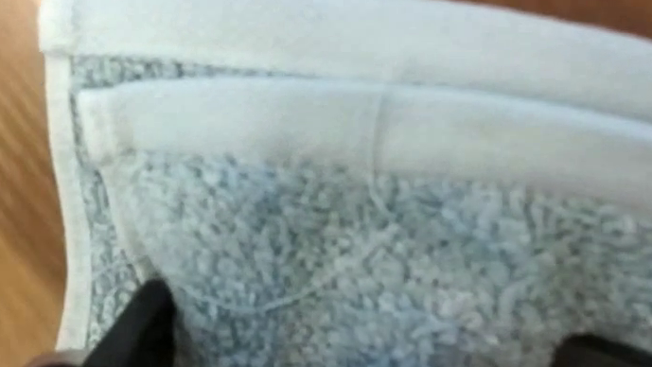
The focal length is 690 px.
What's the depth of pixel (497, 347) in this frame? approximately 13.7 centimetres
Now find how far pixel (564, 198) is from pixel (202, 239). approximately 6.7 centimetres
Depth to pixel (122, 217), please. approximately 14.1 centimetres
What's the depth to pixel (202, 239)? approximately 13.7 centimetres
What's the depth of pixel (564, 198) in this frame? approximately 12.6 centimetres
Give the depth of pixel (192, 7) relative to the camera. approximately 12.8 centimetres
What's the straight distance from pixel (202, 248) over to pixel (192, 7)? approximately 4.7 centimetres
